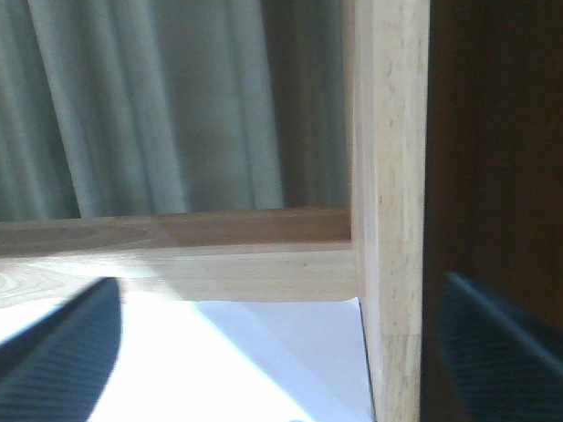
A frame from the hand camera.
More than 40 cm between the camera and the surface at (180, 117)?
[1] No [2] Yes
[2]
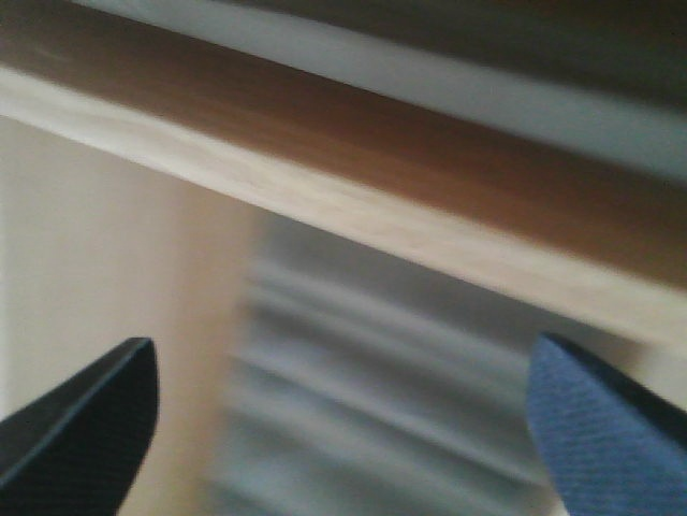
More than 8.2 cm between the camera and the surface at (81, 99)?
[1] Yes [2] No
[1]
